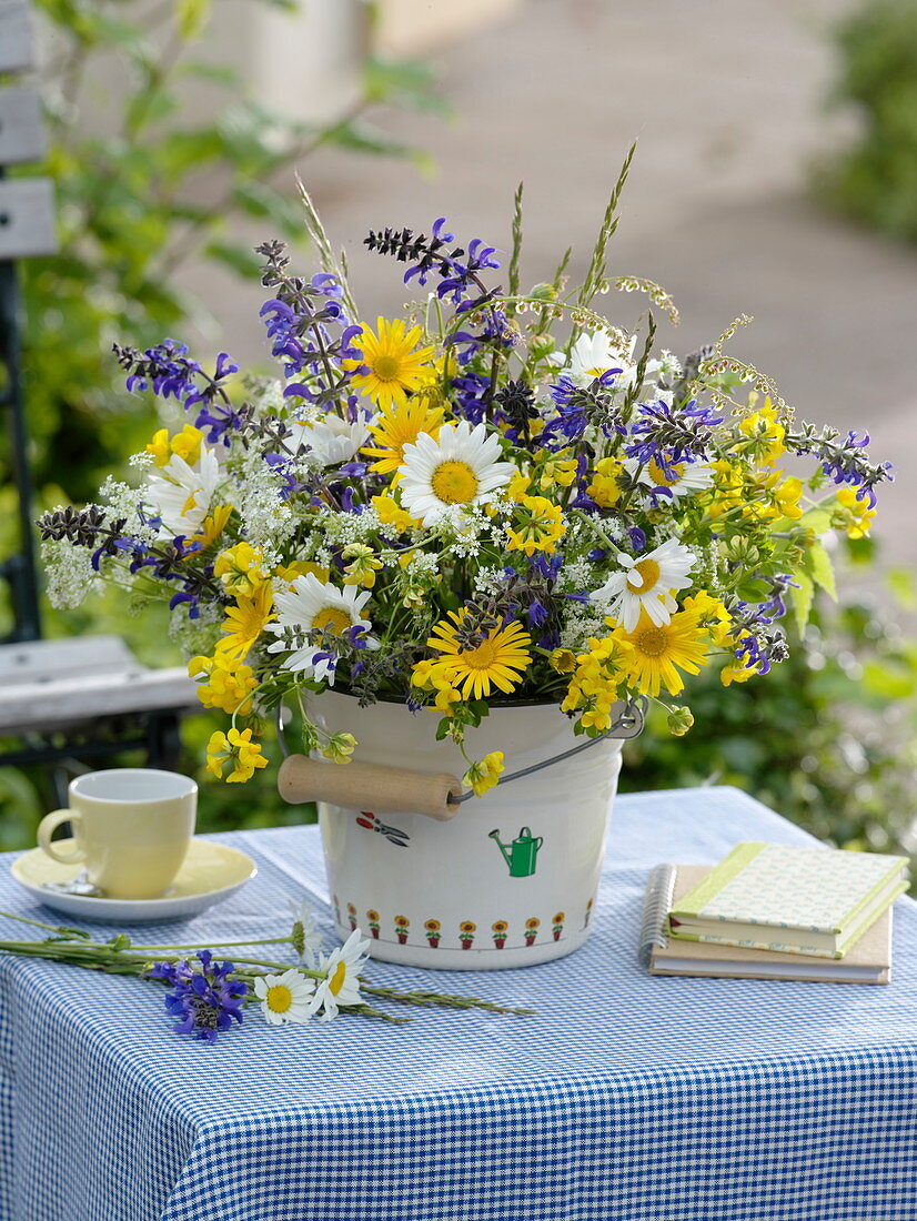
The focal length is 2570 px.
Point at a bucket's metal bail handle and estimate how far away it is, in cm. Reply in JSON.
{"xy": [616, 728], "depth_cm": 151.1}
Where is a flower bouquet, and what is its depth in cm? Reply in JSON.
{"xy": [467, 552], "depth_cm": 141.9}
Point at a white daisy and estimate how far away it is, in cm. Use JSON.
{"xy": [451, 472], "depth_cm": 143.0}
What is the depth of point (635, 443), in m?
1.431
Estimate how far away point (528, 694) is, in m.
1.489
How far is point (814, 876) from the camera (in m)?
1.639
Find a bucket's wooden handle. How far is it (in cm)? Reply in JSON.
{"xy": [368, 786], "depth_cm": 149.2}
